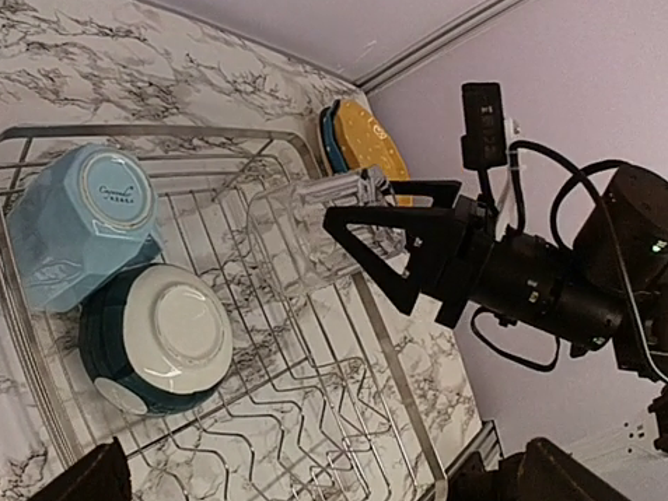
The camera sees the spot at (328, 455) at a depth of 480 millimetres.
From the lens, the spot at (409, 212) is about 283 millimetres away.
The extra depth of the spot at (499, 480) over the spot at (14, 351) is 335 millimetres.
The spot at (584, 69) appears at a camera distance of 721 millimetres.
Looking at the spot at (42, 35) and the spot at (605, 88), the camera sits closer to the spot at (42, 35).
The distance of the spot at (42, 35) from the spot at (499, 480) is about 798 millimetres.
